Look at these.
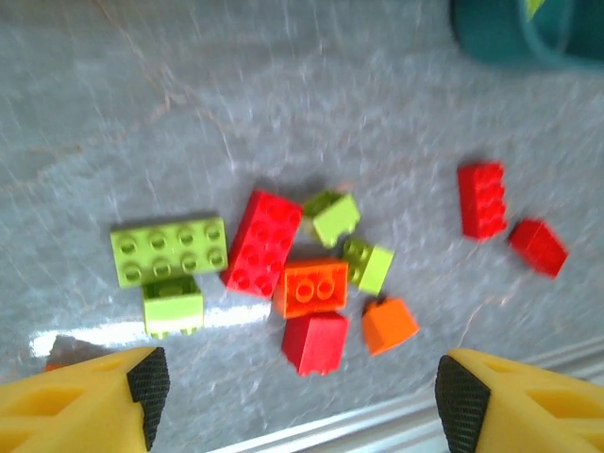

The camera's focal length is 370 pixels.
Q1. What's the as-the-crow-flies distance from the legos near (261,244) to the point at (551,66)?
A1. 228 millimetres.

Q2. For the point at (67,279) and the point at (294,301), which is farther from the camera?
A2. The point at (294,301).

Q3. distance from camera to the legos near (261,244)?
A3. 231 millimetres.

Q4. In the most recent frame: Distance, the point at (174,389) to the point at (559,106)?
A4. 422 millimetres.

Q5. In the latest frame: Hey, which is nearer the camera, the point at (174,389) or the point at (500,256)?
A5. The point at (174,389).

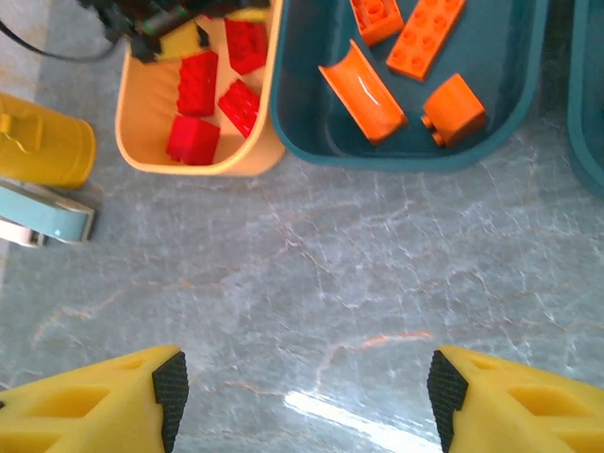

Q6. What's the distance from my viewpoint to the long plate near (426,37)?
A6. 269 millimetres.

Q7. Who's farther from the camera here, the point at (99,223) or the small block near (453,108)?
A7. The point at (99,223).

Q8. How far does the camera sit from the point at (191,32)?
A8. 324 millimetres.

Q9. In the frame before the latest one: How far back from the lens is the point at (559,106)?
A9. 360 millimetres.

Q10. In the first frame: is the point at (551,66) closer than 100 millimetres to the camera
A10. No.

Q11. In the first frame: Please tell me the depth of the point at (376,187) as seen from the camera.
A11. 284 millimetres.

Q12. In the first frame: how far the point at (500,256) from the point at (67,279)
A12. 364 millimetres.

